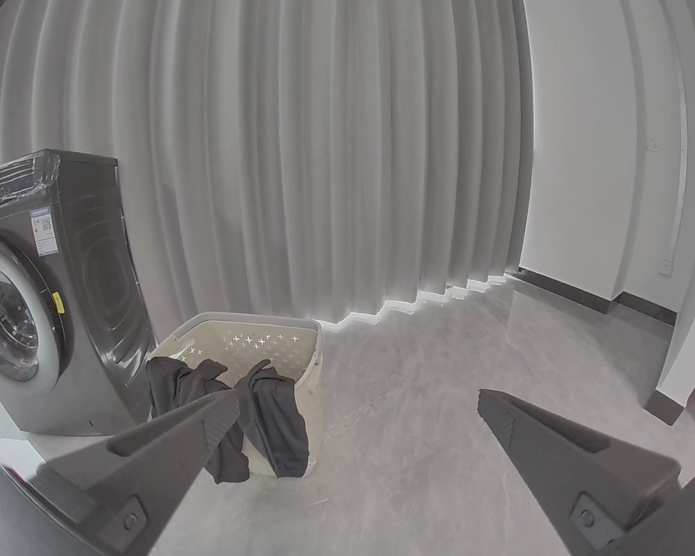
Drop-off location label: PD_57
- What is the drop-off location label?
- PD_57
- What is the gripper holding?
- Nothing, the jaws are open
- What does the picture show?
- An open gripper faces a light perforated basket with dark cloth hanging over its edge, beside a dark front-loading washing machine and a long grey curtain.
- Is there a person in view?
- No
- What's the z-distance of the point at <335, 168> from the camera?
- 39.8in
